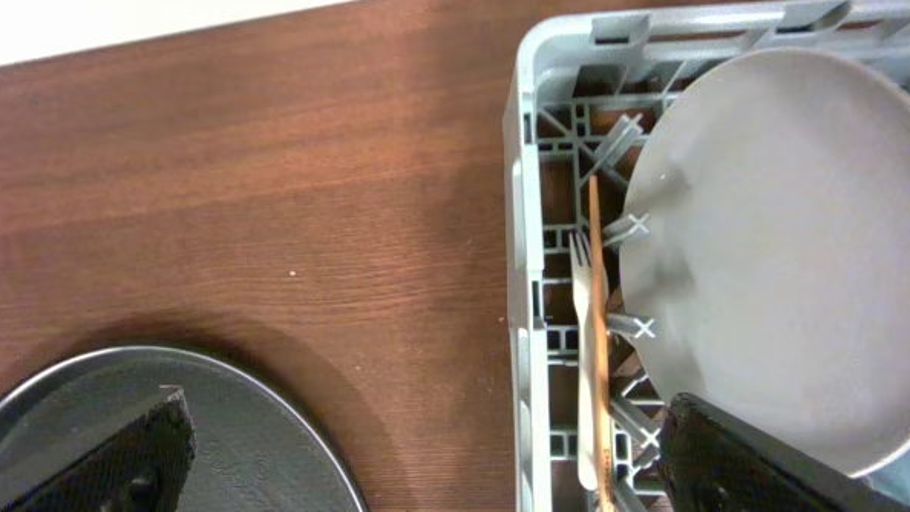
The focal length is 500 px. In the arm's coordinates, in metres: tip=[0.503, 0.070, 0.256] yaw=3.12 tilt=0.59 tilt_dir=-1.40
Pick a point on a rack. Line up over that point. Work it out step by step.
Rack: at (530, 190)
Where the gripper would land: (474, 336)
Gap right in the image ≈ 0.033 m
Gap up in the image ≈ 0.081 m
Image right, in the arm's axes = (cos(yaw), sin(yaw)) = (cos(3.12), sin(3.12)) = (-1.000, 0.022)
Image up, in the arm's axes = (-sin(yaw), cos(yaw)) = (-0.022, -1.000)
Move = gap right · image right + gap up · image up = 0.033 · (-1.000, 0.022) + 0.081 · (-0.022, -1.000) = (-0.035, -0.080) m
Goal = tip + move = (0.503, 0.070) + (-0.035, -0.080) = (0.468, -0.010) m
Distance to move = √((-0.035)² + (-0.080)²) = 0.087 m
Lined up to begin with (within 0.02 m)? 0.087 ≥ 0.02, so no
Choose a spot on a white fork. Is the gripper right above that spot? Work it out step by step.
White fork: at (581, 362)
Where the gripper would land: (474, 336)
Gap right in the image ≈ 0.069 m
Gap up in the image ≈ -0.015 m
Image right, in the arm's axes = (cos(yaw), sin(yaw)) = (cos(3.12), sin(3.12)) = (-1.000, 0.022)
Image up, in the arm's axes = (-sin(yaw), cos(yaw)) = (-0.022, -1.000)
Move = gap right · image right + gap up · image up = 0.069 · (-1.000, 0.022) + (-0.015) · (-0.022, -1.000) = (-0.069, 0.017) m
Goal = tip + move = (0.503, 0.070) + (-0.069, 0.017) = (0.434, 0.087) m
Distance to move = √((-0.069)² + 0.017²) = 0.071 m
Lined up (within 0.02 m)? 0.071 ≥ 0.02, so no
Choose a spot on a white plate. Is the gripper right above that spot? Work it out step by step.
White plate: at (798, 267)
Where the gripper would land: (474, 336)
Gap right in the image ≈ 0.149 m
Gap up in the image ≈ 0.039 m
Image right, in the arm's axes = (cos(yaw), sin(yaw)) = (cos(3.12), sin(3.12)) = (-1.000, 0.022)
Image up, in the arm's axes = (-sin(yaw), cos(yaw)) = (-0.022, -1.000)
Move = gap right · image right + gap up · image up = 0.149 · (-1.000, 0.022) + 0.039 · (-0.022, -1.000) = (-0.150, -0.036) m
Goal = tip + move = (0.503, 0.070) + (-0.150, -0.036) = (0.353, 0.034) m
Distance to move = √((-0.150)² + (-0.036)²) = 0.154 m
Lined up (within 0.02 m)? 0.154 ≥ 0.02, so no
